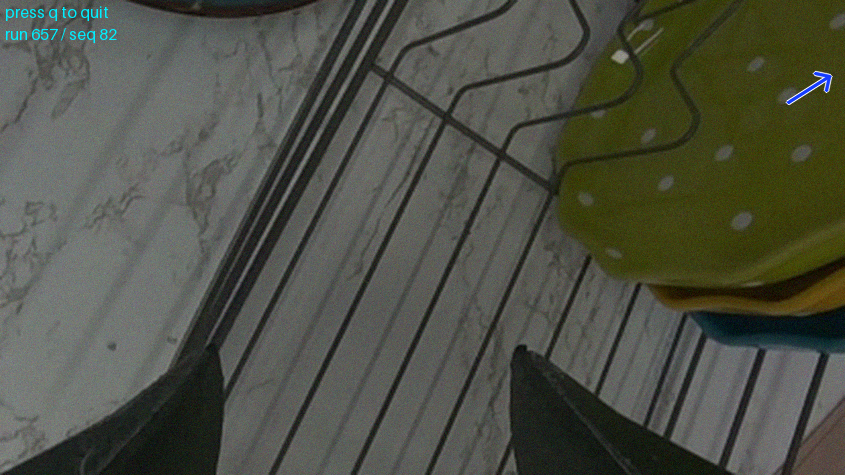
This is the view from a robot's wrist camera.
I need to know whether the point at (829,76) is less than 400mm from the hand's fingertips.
yes
